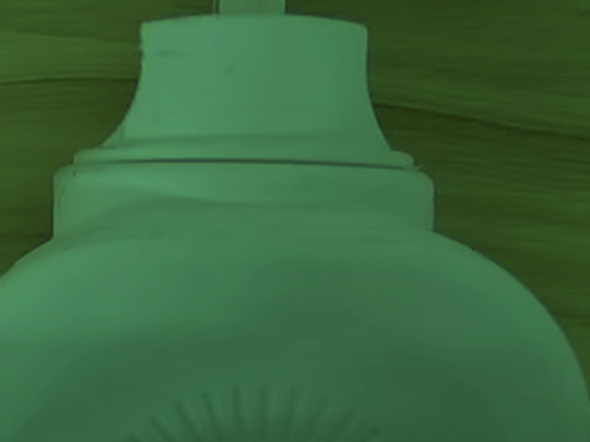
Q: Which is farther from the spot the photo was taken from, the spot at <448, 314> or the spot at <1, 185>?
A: spot at <1, 185>
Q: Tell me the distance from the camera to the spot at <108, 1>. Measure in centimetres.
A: 10.4
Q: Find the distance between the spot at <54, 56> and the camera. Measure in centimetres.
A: 10.4
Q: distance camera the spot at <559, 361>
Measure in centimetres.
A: 7.5
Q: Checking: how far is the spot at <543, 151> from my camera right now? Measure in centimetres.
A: 11.6
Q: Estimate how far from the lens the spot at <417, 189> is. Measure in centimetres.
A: 8.0
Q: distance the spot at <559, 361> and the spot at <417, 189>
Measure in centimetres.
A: 1.9
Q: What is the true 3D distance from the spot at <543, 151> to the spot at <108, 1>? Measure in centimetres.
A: 5.7
